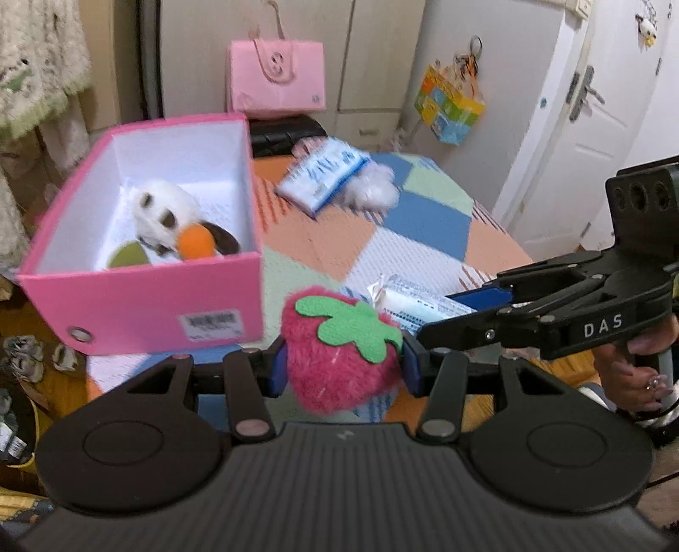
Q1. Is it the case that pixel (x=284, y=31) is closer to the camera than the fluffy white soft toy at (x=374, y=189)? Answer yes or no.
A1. No.

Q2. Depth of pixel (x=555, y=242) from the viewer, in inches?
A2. Estimated at 53.3 inches.

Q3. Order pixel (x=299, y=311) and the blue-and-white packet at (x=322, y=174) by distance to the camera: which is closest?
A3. Pixel (x=299, y=311), it seems.

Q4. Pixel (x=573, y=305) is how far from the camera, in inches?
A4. I'd say 4.6 inches.

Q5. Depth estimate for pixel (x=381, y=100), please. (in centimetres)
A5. 125.8 centimetres or so.

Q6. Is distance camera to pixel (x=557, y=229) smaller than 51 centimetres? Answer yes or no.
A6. No.

